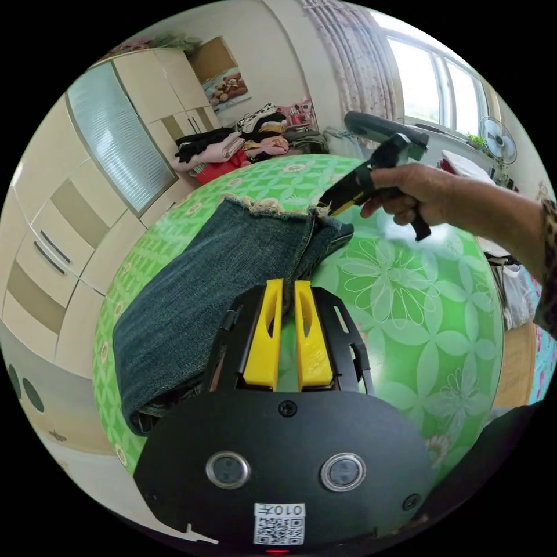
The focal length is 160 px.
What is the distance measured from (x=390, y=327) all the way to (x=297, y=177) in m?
0.530

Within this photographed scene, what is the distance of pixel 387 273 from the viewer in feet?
0.757

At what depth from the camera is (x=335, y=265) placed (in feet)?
0.870

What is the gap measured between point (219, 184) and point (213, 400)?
873mm

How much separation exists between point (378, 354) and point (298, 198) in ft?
1.324

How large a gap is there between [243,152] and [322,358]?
6.322ft

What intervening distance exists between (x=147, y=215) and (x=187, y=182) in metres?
0.510

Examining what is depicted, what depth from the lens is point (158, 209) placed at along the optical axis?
0.951m

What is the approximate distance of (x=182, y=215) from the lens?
603 mm

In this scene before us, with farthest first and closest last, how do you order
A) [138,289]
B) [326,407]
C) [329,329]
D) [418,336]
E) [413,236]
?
[138,289], [413,236], [418,336], [329,329], [326,407]

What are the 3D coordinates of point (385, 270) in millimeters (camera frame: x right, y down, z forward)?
(174, -21, 235)

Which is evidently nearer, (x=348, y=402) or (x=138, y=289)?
(x=348, y=402)

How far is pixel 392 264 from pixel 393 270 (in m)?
0.013

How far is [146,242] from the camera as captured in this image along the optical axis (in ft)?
1.967

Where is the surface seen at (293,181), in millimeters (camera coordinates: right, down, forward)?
(47, -340, 479)

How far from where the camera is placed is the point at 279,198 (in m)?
0.432

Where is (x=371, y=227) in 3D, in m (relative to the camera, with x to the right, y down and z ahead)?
(0.188, -0.116, 0.291)

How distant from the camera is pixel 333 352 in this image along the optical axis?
70 millimetres

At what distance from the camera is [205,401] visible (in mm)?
47

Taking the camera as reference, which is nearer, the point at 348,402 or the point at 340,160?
the point at 348,402

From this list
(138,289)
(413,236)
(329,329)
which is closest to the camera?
(329,329)

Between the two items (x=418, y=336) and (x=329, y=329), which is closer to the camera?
(x=329, y=329)

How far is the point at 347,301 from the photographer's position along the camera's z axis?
0.747ft
